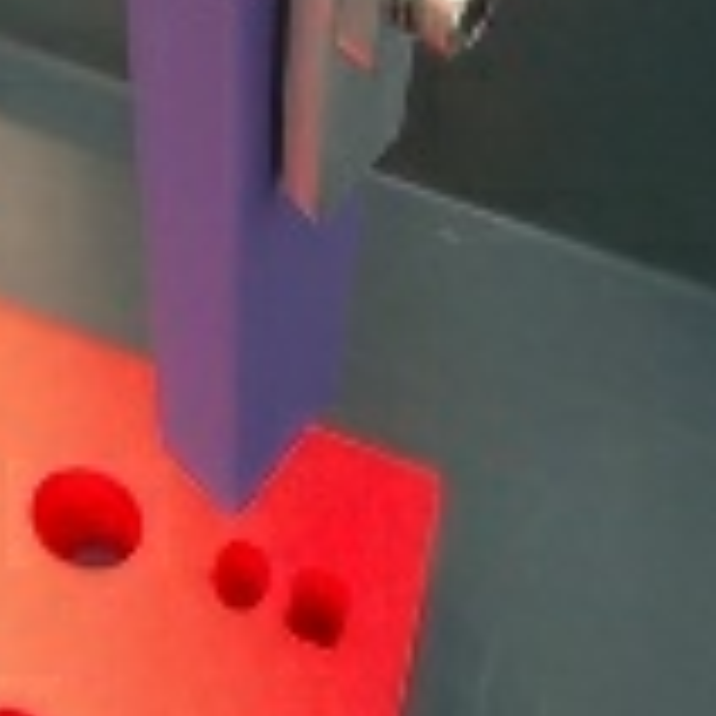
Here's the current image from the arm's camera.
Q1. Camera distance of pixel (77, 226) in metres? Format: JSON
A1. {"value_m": 0.441}

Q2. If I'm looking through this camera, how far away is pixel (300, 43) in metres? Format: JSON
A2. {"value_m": 0.131}

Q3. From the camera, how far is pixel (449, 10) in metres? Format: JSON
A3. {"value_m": 0.116}

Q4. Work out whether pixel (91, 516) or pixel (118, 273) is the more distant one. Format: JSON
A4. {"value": "pixel (118, 273)"}

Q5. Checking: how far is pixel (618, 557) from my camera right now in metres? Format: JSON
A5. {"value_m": 0.410}

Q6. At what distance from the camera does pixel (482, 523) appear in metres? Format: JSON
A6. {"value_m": 0.409}

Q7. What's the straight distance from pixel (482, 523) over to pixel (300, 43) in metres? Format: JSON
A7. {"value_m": 0.292}

